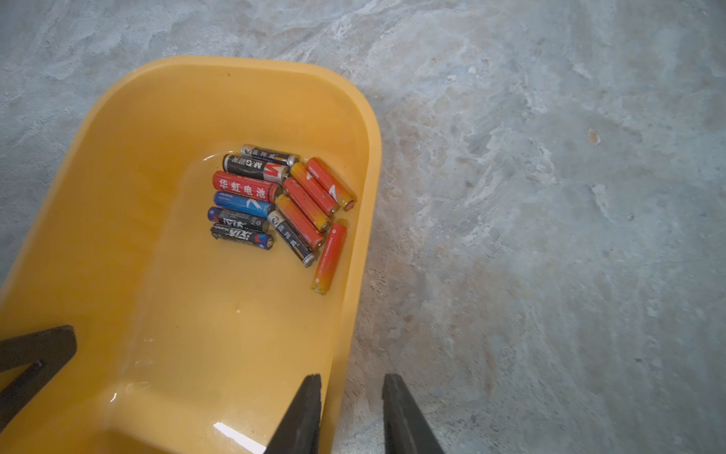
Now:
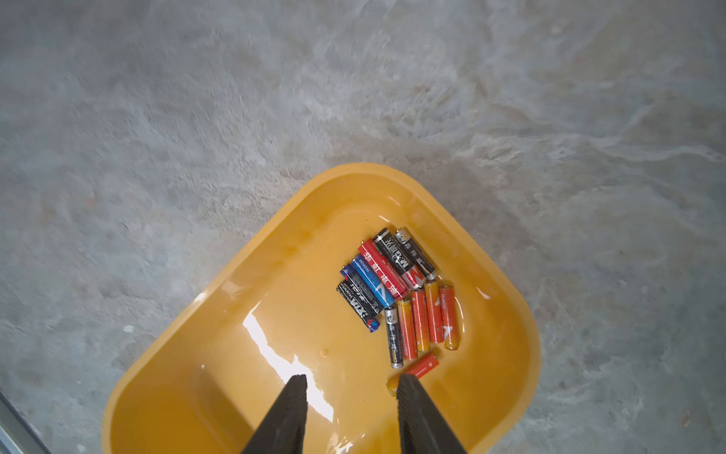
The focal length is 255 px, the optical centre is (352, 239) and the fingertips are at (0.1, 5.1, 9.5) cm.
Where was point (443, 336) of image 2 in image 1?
[333, 200]
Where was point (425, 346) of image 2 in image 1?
[322, 220]
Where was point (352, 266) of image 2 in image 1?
[215, 204]
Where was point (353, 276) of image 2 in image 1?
[221, 211]
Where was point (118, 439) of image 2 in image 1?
out of view
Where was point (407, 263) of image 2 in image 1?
[260, 163]
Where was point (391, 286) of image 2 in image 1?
[257, 190]
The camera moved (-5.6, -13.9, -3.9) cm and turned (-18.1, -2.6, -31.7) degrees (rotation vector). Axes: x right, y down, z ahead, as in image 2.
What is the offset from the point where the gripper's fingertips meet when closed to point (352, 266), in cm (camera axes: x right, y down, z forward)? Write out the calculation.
In image 1: (215, 204)
Lens distortion: small
Corrected for the turn = (215, 204) rotated by (18.1, 2.6, 31.7) degrees = (277, 45)
Disparity in y = 45 - 266 = -221 px
Pixels from centre = 45 - 239 = -194 px
Depth = (focal length × move down - pixels from centre × move ahead) / disparity = (255 × (-13.9) - (-194) × (-3.9)) / (-221) = (-3544.5 - 756.6) / (-221) = -4301.1 / (-221) = 19.5 cm
Right of the camera ≈ 0.0 cm
Down from the camera ≈ 1.9 cm
Offset = (right, down, depth) - fingertips = (0.0, 1.9, 19.5) - (0.1, 5.1, 9.5) = (-0.1, -3.2, 10.0) cm
Would closing now pinch that exact spot? no
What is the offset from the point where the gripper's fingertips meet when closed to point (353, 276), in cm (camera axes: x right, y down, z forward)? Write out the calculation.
In image 1: (221, 211)
Lens distortion: small
Corrected for the turn = (221, 211) rotated by (18.1, 2.6, 31.7) degrees = (280, 57)
Disparity in y = 57 - 276 = -219 px
Pixels from centre = 57 - 239 = -182 px
Depth = (focal length × move down - pixels from centre × move ahead) / disparity = (255 × (-13.9) - (-182) × (-3.9)) / (-219) = (-3544.5 - 709.8) / (-219) = -4254.3 / (-219) = 19.4 cm
Right of the camera ≈ 0.1 cm
Down from the camera ≈ 2.6 cm
Offset = (right, down, depth) - fingertips = (0.1, 2.6, 19.4) - (0.1, 5.1, 9.5) = (0.0, -2.5, 9.9) cm
Would closing now pinch that exact spot? no
